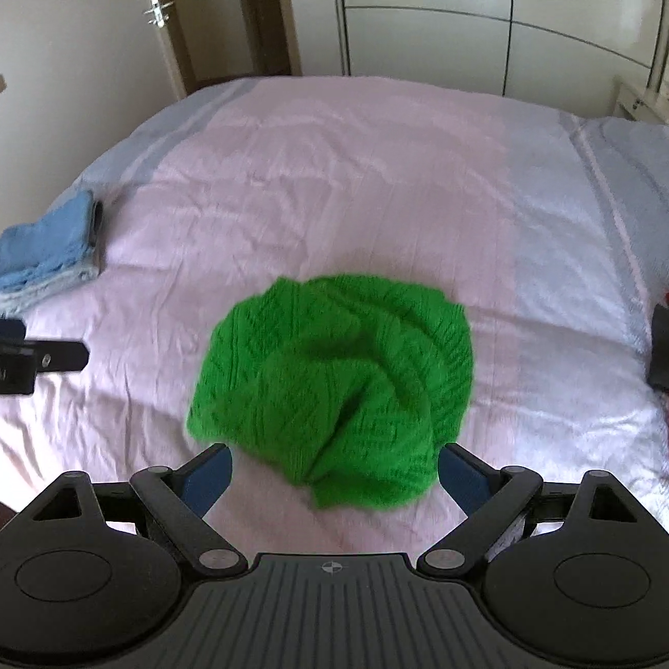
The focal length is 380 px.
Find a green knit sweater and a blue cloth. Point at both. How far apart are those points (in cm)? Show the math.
Green knit sweater: at (342, 380), depth ≈ 36.1 cm
Blue cloth: at (30, 254), depth ≈ 56.2 cm
Offset in the image plane ≈ 65.8 cm
Depth offset = 56.2 - 36.1 = 20.1 cm
Straight-line distance = sqrt(offset in the image plane^2 + depth offset^2) = sqrt(65.8^2 + 20.1^2) = 68.8 cm
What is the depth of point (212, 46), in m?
2.157
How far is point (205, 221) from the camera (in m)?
0.647
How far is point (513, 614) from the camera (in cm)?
4.0
